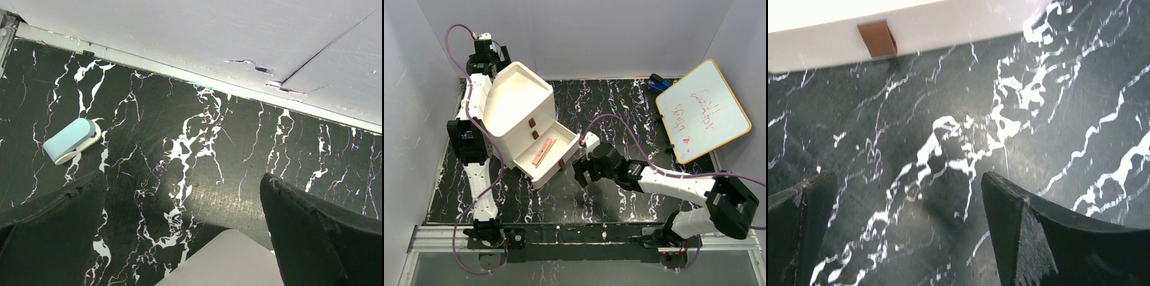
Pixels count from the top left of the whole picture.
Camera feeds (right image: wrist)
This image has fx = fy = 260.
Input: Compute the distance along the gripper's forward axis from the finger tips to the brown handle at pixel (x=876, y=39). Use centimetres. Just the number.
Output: 10
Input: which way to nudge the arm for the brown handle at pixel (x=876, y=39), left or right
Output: left
